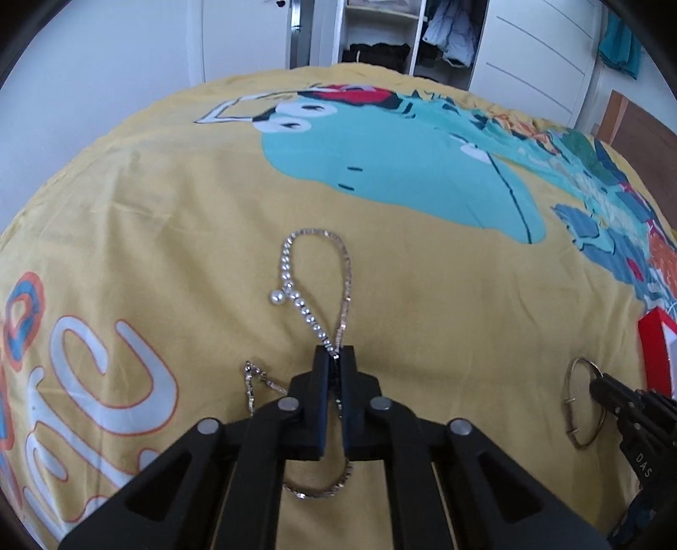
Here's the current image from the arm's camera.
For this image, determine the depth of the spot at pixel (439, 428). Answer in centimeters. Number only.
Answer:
7.0
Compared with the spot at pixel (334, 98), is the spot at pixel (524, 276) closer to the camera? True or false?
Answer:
True.
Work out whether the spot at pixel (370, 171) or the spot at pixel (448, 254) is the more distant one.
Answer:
spot at pixel (370, 171)
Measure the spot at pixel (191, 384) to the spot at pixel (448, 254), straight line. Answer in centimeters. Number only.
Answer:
16.3
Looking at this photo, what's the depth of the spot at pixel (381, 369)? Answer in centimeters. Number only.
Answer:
11.4
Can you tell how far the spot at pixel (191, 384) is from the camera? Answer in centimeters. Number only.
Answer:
9.9
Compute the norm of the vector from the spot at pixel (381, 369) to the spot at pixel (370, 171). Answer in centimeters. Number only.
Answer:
16.6
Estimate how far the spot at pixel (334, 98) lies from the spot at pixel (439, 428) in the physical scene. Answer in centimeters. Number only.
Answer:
47.1
